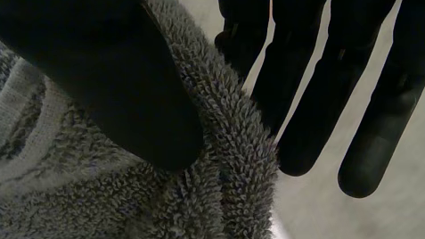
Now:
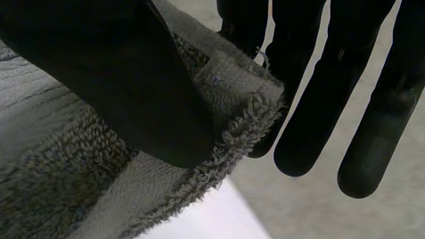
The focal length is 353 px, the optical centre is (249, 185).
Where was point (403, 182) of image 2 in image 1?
out of view
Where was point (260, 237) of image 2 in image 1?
out of view
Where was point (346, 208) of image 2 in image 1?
out of view
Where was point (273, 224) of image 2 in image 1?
out of view
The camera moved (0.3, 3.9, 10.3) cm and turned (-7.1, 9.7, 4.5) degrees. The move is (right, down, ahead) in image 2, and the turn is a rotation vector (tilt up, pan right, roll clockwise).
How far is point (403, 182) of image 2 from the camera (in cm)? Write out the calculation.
Match in image 1: out of view, so can't triangulate
Depth by eye: about 56.6 cm
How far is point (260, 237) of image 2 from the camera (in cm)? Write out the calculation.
Match in image 1: out of view, so can't triangulate
Depth by eye: about 64.1 cm
